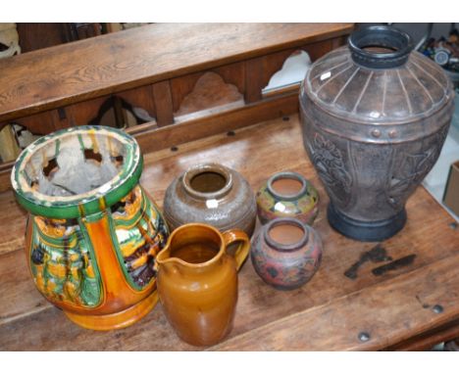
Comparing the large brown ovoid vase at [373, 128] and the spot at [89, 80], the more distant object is the spot at [89, 80].
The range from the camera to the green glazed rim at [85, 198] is 1.5 m.
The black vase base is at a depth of 1.9 m.
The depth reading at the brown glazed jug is 1.6 m.
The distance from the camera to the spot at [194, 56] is 2.0 m.
